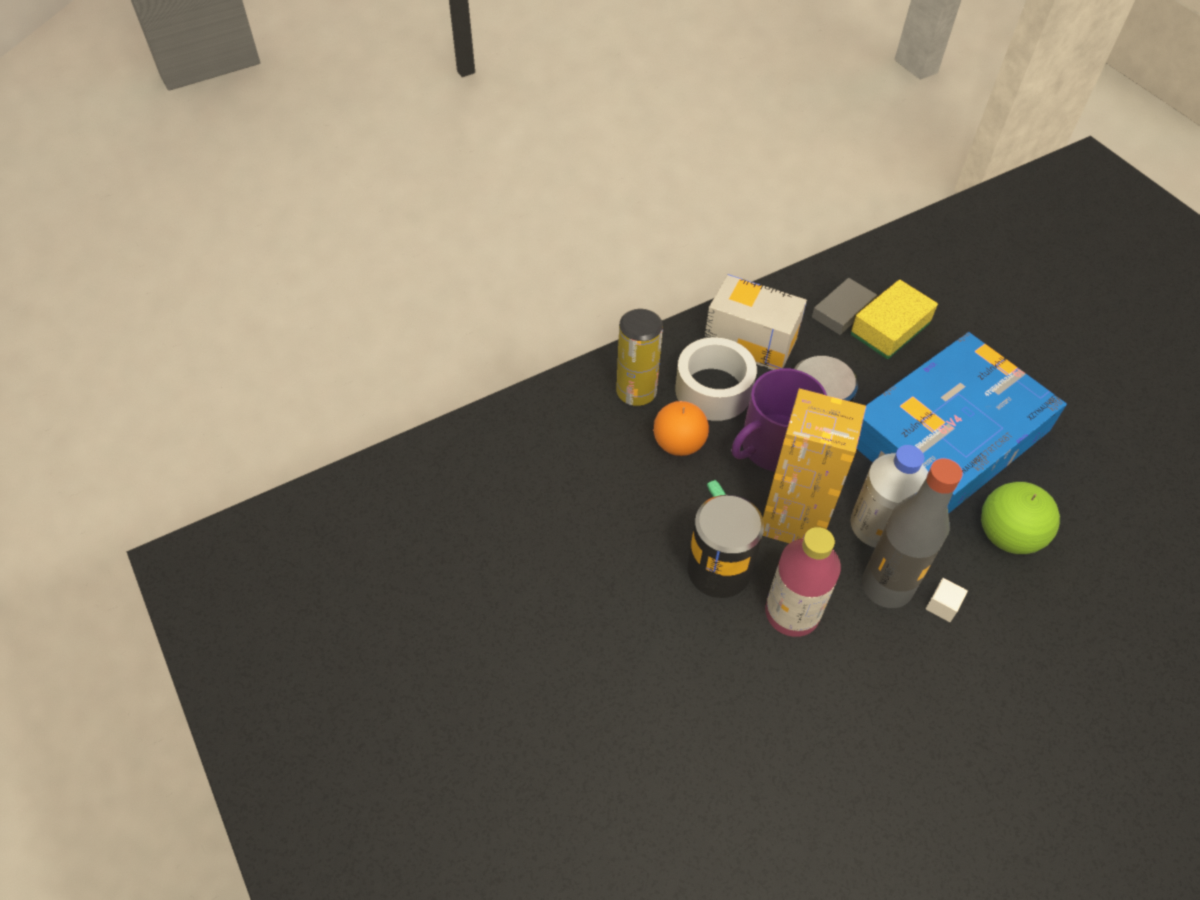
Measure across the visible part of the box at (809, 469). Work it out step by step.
Real span ≈ 7.0 cm
Opposite edges: (779, 461), (844, 479)
Span in the image = √((844 - 779)² + (479 - 461)²) = 67 px
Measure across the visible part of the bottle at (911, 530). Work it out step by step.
Real span ≈ 5.7 cm
Opposite edges: (889, 519), (941, 545)
Span in the image = √((941 - 889)² + (545 - 519)²) = 58 px
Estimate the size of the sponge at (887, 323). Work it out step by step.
Real span ≈ 10.9 cm
Opposite edges: (864, 343), (922, 294)
Span in the image = √((922 - 864)² + (343 - 294)²) = 76 px
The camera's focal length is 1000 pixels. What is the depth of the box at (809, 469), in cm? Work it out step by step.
Depth = focal length × real span / span in the image = 1000 × 7.0 / 67 = 104.5 cm
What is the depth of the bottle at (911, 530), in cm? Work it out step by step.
Depth = focal length × real span / span in the image = 1000 × 5.7 / 58 = 98.3 cm
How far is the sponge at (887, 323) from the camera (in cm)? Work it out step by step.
Depth = focal length × real span / span in the image = 1000 × 10.9 / 76 = 143.4 cm
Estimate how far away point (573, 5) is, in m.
3.335
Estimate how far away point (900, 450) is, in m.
1.091
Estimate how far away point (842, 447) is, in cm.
101.7
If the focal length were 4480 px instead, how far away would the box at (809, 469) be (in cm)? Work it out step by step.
Depth = focal length × real span / span in the image = 4480 × 7.0 / 67 = 468.1 cm
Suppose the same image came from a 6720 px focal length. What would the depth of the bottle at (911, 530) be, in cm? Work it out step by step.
Depth = focal length × real span / span in the image = 6720 × 5.7 / 58 = 660.4 cm
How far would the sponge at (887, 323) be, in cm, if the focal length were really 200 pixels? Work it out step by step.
Depth = focal length × real span / span in the image = 200 × 10.9 / 76 = 28.7 cm
